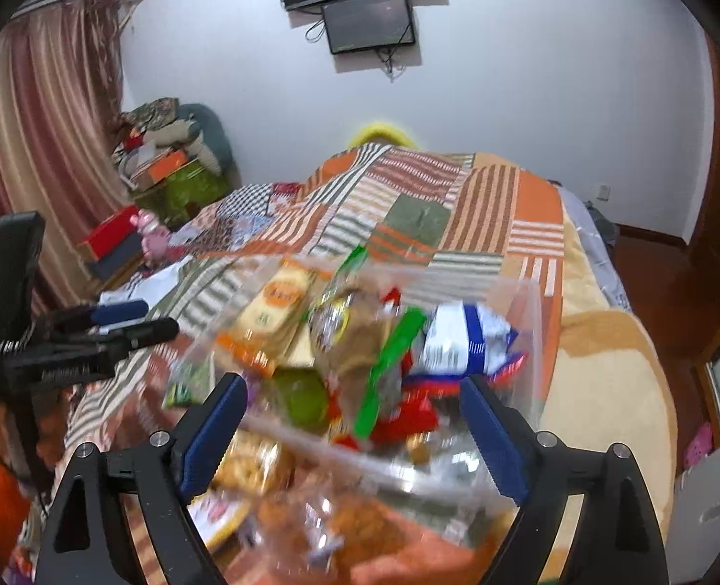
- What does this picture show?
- A clear plastic bin full of packaged items sits on a bed with a patchwork-patterned cover, with more packets in front of it and black gripper jaws with blue pads at the bottom of the view.
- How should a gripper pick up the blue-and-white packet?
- Pinch it gently so the packaging and its contents aren't crushed, then lift it straight up.
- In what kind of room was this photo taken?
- A bedroom
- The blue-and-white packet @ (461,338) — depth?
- Around 0.177 metres.
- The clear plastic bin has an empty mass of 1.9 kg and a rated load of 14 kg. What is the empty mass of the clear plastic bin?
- 1.9 kg
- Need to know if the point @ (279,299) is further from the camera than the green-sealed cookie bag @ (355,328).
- Yes.
